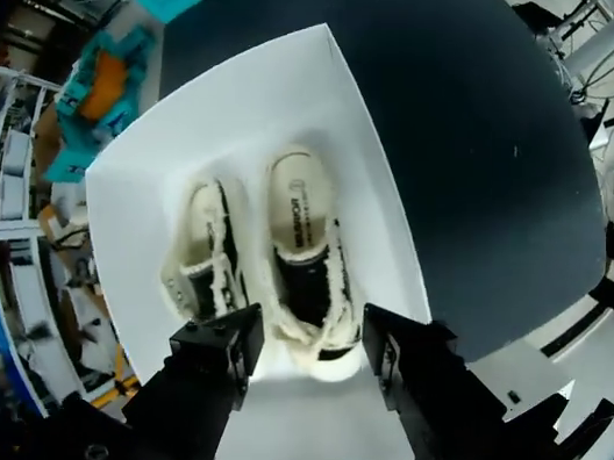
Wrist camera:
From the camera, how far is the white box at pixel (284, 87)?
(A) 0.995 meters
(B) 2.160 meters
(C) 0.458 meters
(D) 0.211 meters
D

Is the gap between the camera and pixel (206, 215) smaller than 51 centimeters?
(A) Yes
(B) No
A

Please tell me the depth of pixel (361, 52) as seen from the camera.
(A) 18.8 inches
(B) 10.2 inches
B

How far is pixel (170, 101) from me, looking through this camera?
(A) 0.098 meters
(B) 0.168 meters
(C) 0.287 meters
B

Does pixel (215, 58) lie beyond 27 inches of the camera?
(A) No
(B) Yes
A

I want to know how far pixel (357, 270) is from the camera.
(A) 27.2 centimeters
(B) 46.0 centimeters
A

